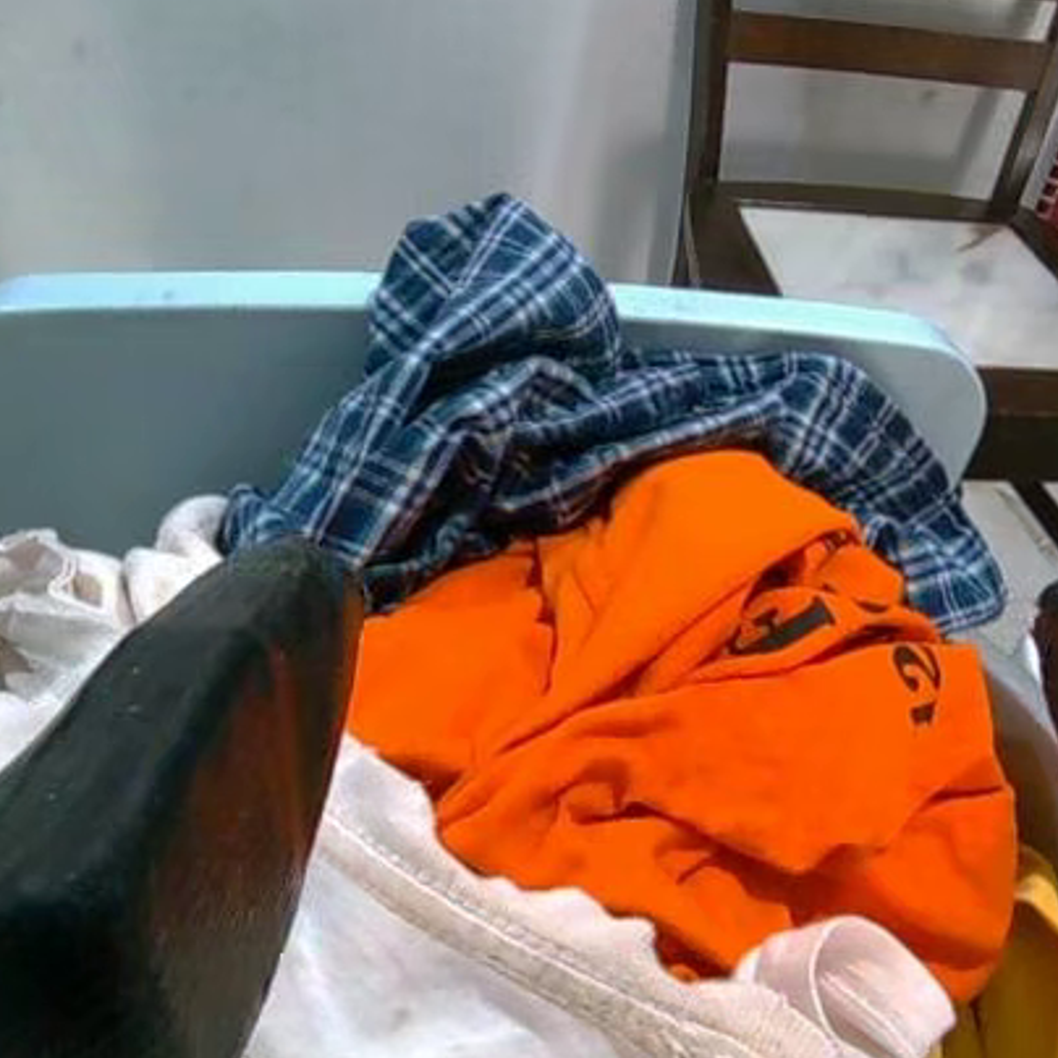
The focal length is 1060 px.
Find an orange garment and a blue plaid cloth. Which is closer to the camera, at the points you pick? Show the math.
Orange garment: pixel (682, 708), depth ≈ 22.5 cm
Blue plaid cloth: pixel (501, 407), depth ≈ 28.9 cm
Comparison: 22.5 < 28.9
Answer: orange garment
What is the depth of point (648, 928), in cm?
18.8
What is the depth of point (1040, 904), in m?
0.309
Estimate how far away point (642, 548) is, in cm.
25.7
